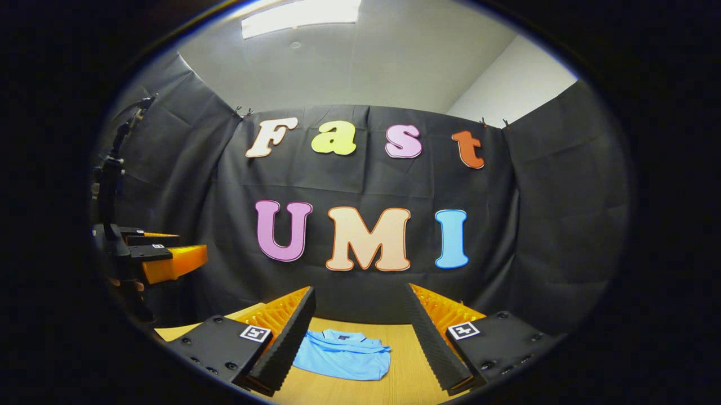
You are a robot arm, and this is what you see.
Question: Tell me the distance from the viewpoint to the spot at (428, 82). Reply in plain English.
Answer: The distance from the camera to the spot at (428, 82) is 1947 millimetres.

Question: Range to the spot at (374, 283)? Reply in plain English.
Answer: The estimated depth of the spot at (374, 283) from the camera is 705 millimetres.

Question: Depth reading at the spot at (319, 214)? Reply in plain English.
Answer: From the viewpoint of this photo, the spot at (319, 214) is 784 millimetres away.

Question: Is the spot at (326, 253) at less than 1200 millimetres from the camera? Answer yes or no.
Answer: Yes.

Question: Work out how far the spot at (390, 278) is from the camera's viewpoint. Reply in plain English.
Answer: The spot at (390, 278) sits 707 millimetres from the camera.

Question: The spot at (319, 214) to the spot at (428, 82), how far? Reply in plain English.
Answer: A straight line from the spot at (319, 214) to the spot at (428, 82) would be 2744 millimetres long.

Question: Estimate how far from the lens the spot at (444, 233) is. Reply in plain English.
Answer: The depth of the spot at (444, 233) is 754 millimetres.

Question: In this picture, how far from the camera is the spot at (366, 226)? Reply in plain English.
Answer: The spot at (366, 226) has a depth from the camera of 777 millimetres.

